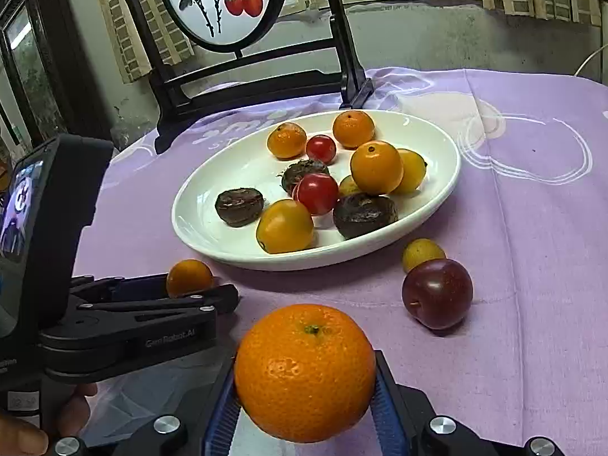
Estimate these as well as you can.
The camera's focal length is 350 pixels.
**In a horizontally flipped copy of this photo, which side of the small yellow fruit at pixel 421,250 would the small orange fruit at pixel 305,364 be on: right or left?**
right

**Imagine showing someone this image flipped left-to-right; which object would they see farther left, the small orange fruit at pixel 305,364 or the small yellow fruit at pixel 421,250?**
the small yellow fruit

